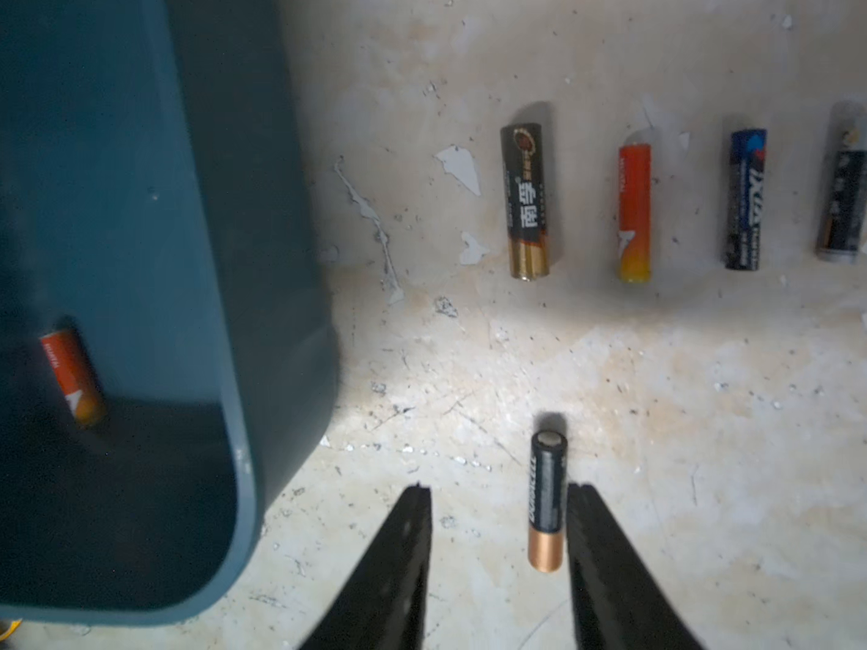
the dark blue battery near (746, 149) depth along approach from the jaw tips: 3 in
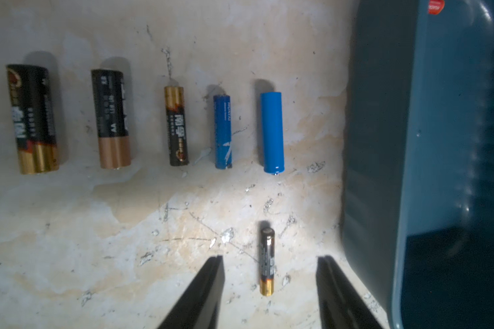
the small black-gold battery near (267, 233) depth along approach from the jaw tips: 2 in
